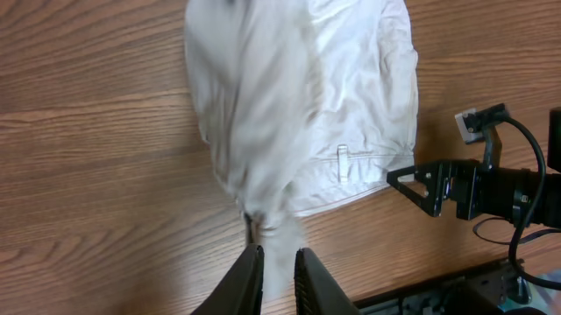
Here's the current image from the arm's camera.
Of the spot at pixel (505, 70) and the spot at pixel (469, 168), the one nearer the lens is the spot at pixel (469, 168).
Relative to the camera, the spot at pixel (359, 101) sits at a depth of 0.388 m.
Seen from the camera, of the spot at pixel (479, 151) and the spot at pixel (165, 176) the further one is the spot at pixel (479, 151).
Seen from the camera, the spot at pixel (73, 145) lies at a depth of 0.340 m.
A straight line from the spot at pixel (505, 70) to the spot at pixel (359, 101) would be 0.270 m long.
The camera is separated from the spot at pixel (363, 66) by 0.385 m.
